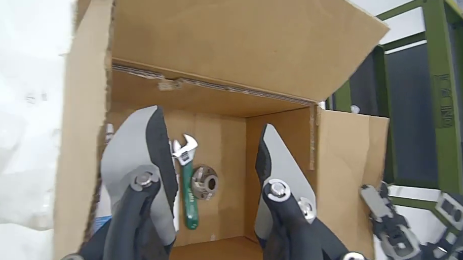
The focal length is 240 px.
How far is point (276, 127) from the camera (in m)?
0.405
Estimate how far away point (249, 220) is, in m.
0.453
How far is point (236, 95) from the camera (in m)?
0.301
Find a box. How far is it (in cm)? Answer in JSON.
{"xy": [192, 22], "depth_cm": 19.4}
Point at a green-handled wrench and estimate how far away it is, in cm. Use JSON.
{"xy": [183, 155], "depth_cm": 39.3}
